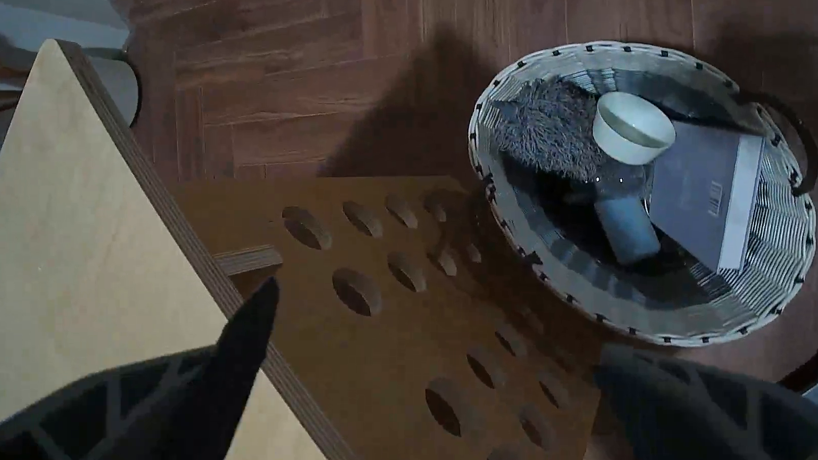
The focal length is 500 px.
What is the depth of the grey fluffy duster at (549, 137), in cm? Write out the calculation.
Actual size ≈ 12.4 cm
Edge pixels: (540, 170), (565, 80)
Apparent size = √((565 − 540)² + (170 − 80)²) = 93 px
Depth = focal length × actual size ÷ apparent size = 500 × 12.4 ÷ 93 = 66.7 cm
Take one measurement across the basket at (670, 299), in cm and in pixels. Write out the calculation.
Actual size ≈ 42.0 cm
Edge pixels: (478, 100), (806, 273)
Apparent size = √((806 − 478)² + (273 − 100)²) = 371 px
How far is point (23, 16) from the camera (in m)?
1.125
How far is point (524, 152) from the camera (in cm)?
65.5
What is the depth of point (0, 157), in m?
0.341
